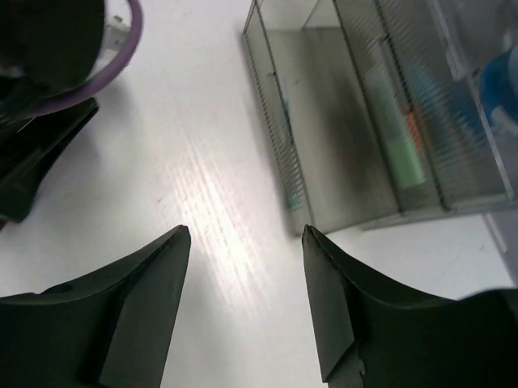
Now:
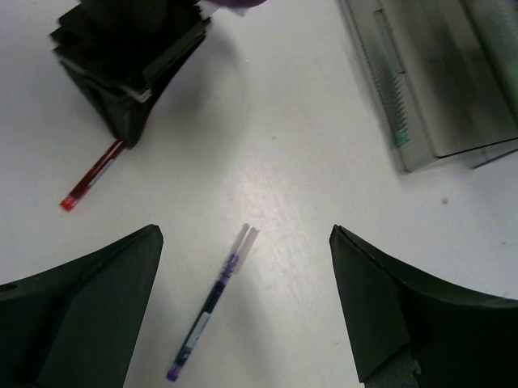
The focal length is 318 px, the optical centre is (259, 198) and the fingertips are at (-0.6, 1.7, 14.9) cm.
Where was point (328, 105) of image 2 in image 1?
[222, 164]
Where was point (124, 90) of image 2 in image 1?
out of view
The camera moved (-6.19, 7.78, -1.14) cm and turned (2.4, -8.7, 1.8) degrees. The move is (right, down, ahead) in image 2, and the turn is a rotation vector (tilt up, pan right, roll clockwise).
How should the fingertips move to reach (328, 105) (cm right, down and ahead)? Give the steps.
Same point in image 1: (222, 164)
Lens distortion: small
Corrected for the turn = (222, 164) rotated by (-2.4, 8.7, -1.8) degrees = (270, 178)
Disparity in y = 178 − 105 = 73 px
Pixels from centre = 178 − 198 = -20 px
Depth = (focal length × move down − pixels from centre × move ahead) / disparity = (318 × 7.78 − (-20) × (-1.14)) / 73 = (2474.04 − 22.8) / 73 = 2451.24 / 73 = 33.6 cm
Right of the camera = (x − centre x) × depth / focal length = (328 − 259) × 33.6 / 318 = 7.3 cm
Down from the camera = (y − centre y) × depth / focal length = (105 − 198) × 33.6 / 318 = -9.8 cm
From the fingertips = (right, down, depth) − fingertips = (7.3, -9.8, 33.6) − (-0.6, 1.7, 14.9) = (7.9, -11.5, 18.7) cm
If I closed now, would that point be between the fingertips? no
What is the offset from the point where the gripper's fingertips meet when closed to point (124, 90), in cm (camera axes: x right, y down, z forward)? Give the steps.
Same point in image 1: out of view, so can't triangulate
Depth by eye ≈ 21.3 cm
Right of the camera ≈ -9.1 cm
Down from the camera ≈ -7.4 cm
From the fingertips = (right, down, depth) − fingertips = (-9.1, -7.4, 21.3) − (-0.6, 1.7, 14.9) = (-8.5, -9.1, 6.4) cm
If I closed now, would that point be between the fingertips? no
